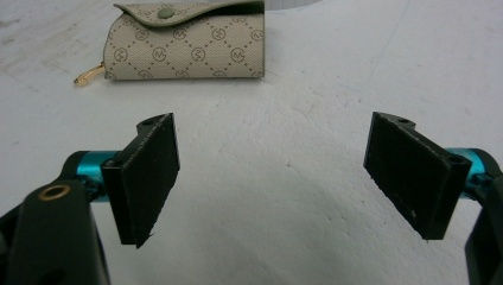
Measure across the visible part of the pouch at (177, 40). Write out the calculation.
Actual size ≈ 9.9 cm
Endpoints: (105, 44), (264, 37)
Apparent size = √((264 - 105)² + (44 - 37)²) = 159 px
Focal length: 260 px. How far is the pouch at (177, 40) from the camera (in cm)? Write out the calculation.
Distance = focal length · actual size / apparent size = 260 · 9.9 / 159 = 16.2 cm
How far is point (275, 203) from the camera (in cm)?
12.2
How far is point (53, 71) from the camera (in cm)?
18.2
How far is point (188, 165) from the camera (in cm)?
13.5
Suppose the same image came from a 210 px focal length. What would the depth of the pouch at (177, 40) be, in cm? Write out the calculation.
Distance = focal length · actual size / apparent size = 210 · 9.9 / 159 = 13.1 cm
